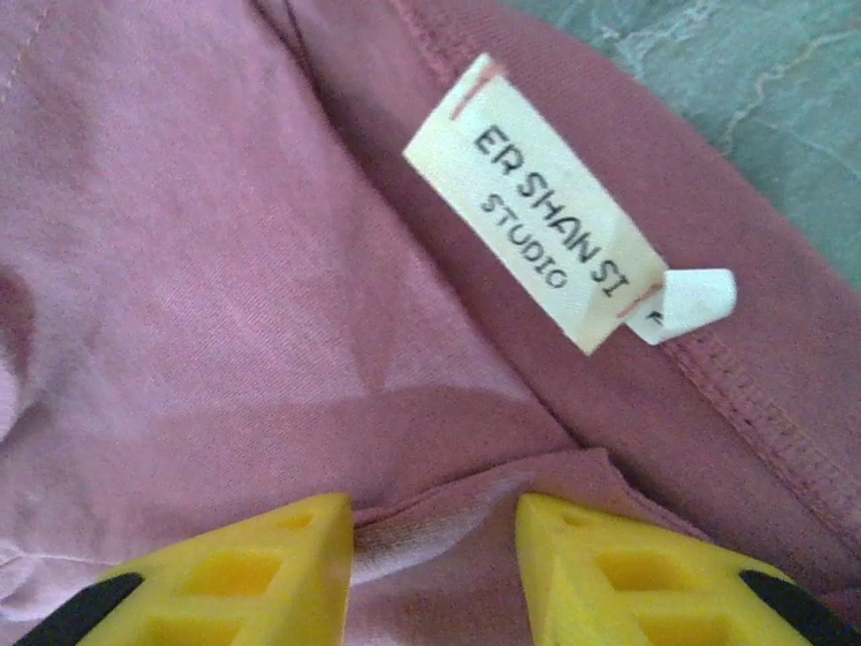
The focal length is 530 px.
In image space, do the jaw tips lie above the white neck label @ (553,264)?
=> No.
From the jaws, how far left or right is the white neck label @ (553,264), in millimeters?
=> Approximately 16 mm to the right.
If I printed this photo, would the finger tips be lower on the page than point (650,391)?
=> Yes.
